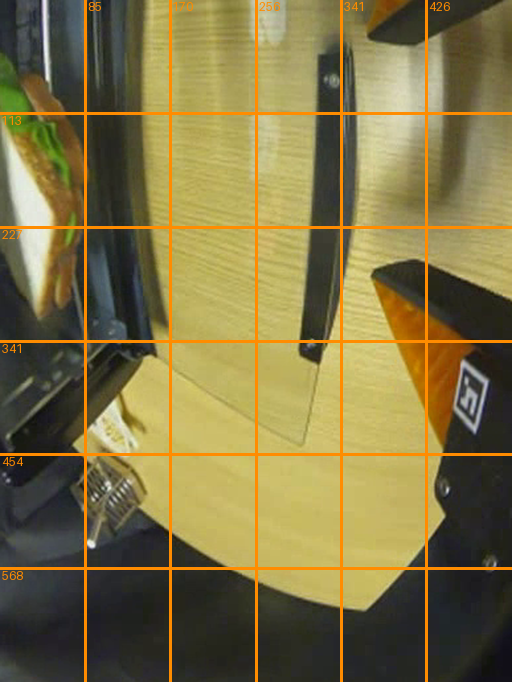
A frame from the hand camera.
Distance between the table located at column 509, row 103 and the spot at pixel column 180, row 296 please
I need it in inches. The 3D distance between the table located at column 509, row 103 and the spot at pixel column 180, row 296 comes to 10.4 inches.
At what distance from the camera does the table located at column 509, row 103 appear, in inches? The estimated depth of the table located at column 509, row 103 from the camera is 5.5 inches.
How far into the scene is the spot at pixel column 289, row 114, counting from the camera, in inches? Judging by eye, the spot at pixel column 289, row 114 is 7.5 inches from the camera.
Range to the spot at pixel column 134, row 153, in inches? The spot at pixel column 134, row 153 sits 10.0 inches from the camera.
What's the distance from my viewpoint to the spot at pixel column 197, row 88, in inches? The camera is separated from the spot at pixel column 197, row 88 by 8.0 inches.
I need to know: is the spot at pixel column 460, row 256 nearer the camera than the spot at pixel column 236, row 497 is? yes
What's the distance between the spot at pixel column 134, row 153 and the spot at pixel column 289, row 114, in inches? The real-world distance between the spot at pixel column 134, row 153 and the spot at pixel column 289, row 114 is approximately 5.1 inches.
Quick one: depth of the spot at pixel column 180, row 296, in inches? The spot at pixel column 180, row 296 has a depth from the camera of 12.2 inches.
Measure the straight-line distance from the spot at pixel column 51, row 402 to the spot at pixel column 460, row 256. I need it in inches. Measured point to point, the spot at pixel column 51, row 402 and the spot at pixel column 460, row 256 are 11.4 inches apart.
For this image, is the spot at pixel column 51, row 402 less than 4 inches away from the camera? no
